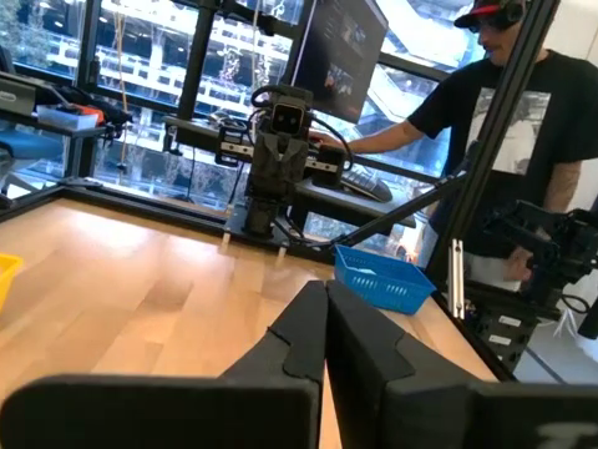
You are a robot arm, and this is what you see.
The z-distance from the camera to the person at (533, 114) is 0.88 metres.
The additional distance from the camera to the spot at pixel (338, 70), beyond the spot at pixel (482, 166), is 0.45 metres.
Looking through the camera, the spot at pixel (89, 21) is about 3.11 metres away.
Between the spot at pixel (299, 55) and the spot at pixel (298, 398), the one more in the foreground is the spot at pixel (298, 398).
